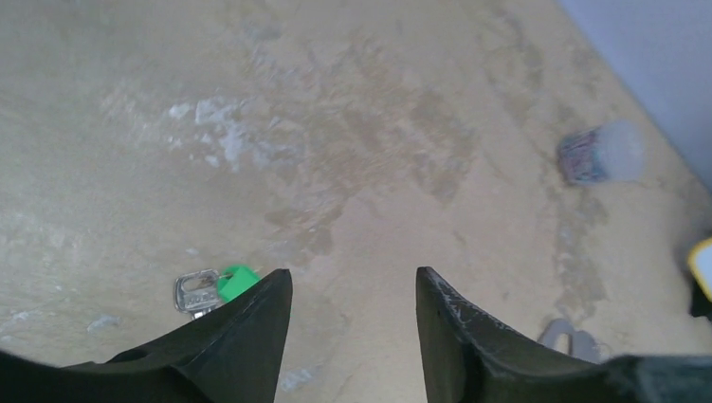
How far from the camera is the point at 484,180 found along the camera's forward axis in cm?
34.5

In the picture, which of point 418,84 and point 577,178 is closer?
point 418,84

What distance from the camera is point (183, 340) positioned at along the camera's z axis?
0.265 feet

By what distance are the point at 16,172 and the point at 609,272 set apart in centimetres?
49.3

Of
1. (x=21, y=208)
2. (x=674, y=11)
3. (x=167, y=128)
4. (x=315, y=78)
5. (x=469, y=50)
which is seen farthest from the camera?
(x=674, y=11)

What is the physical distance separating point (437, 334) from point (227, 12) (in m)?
0.23

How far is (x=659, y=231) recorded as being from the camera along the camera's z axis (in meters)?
0.49

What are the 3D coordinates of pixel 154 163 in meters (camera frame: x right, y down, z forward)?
(-0.107, -0.020, 0.221)

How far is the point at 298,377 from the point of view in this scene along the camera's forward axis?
0.24 meters

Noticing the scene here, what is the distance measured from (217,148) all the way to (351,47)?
0.409 feet

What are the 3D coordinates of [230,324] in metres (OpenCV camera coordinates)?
(-0.027, 0.027, 0.089)

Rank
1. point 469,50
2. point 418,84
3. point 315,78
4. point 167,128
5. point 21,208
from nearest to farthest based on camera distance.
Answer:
point 21,208, point 167,128, point 315,78, point 418,84, point 469,50

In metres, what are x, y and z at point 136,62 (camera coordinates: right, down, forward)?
(-0.117, -0.075, 0.224)

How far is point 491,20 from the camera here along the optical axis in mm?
381

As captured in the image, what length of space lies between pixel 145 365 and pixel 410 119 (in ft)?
0.91

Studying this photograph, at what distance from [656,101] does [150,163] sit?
0.61m

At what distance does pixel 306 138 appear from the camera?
0.879ft

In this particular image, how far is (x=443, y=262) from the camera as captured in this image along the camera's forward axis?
0.31 m

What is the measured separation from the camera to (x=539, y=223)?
374 millimetres

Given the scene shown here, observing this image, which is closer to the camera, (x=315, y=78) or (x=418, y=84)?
(x=315, y=78)

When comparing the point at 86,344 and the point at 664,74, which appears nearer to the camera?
the point at 86,344

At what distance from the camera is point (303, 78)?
0.894 ft

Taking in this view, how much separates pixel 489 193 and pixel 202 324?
297 millimetres
